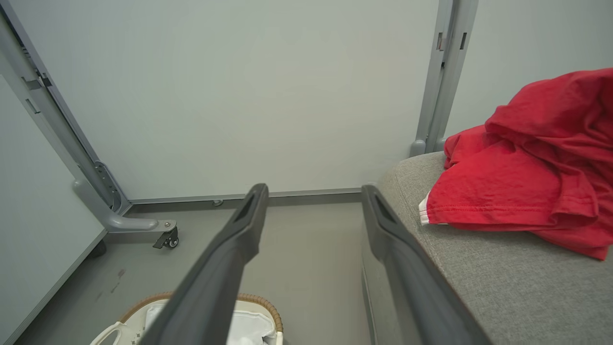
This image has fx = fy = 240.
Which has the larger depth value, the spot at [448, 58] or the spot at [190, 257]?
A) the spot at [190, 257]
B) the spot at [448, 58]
A
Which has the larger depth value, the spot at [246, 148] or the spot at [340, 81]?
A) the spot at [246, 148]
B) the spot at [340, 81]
A
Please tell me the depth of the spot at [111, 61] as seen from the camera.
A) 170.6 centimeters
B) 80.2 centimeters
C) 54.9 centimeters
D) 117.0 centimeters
C
